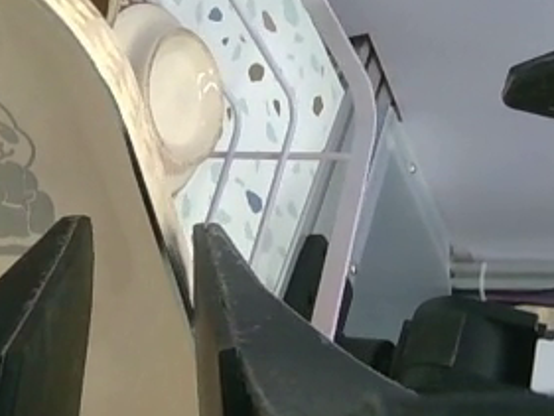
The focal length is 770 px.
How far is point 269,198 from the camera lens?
1.685 feet

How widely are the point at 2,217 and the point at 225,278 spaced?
0.095 metres

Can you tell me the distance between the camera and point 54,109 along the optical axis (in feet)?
0.514

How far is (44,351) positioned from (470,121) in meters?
0.649

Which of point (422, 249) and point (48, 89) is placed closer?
point (48, 89)

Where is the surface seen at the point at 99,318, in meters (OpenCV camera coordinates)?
(-0.039, 0.024, 0.167)

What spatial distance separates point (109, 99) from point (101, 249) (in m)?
0.039

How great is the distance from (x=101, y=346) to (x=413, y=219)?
59.8 centimetres

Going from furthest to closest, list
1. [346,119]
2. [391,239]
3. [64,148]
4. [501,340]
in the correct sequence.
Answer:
[391,239], [346,119], [501,340], [64,148]

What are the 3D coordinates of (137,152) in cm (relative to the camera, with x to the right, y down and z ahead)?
(-2.6, -1.0, 13.9)

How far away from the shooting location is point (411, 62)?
67.3 cm

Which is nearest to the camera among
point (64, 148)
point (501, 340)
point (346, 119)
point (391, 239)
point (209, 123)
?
point (64, 148)

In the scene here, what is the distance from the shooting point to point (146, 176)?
139mm

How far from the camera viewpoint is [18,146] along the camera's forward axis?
0.169m

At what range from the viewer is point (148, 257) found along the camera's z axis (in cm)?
15.7

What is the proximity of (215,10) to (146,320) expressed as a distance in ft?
1.097

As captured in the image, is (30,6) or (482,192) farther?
(482,192)

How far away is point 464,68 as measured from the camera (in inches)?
26.05

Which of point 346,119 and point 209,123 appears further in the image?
point 346,119

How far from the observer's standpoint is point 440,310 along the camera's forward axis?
460 mm

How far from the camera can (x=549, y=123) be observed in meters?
0.679

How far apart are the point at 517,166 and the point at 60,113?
2.065ft

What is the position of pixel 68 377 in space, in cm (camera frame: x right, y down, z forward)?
(-3.2, 2.5, 11.7)
